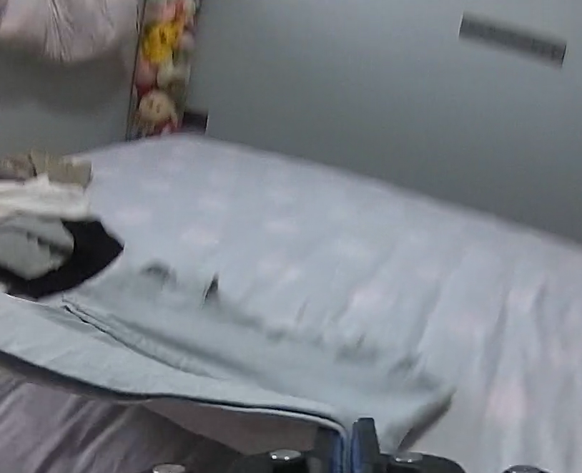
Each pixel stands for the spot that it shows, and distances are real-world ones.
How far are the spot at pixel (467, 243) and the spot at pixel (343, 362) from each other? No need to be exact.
61 cm

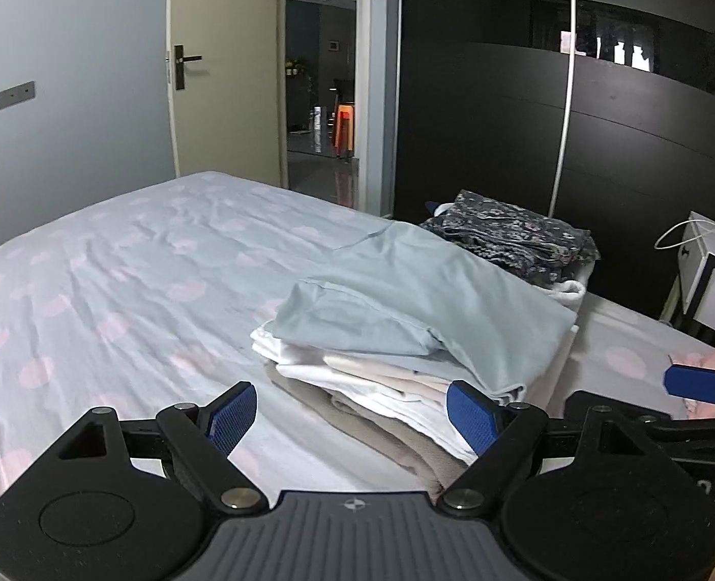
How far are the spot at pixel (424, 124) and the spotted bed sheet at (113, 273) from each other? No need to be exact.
154 cm

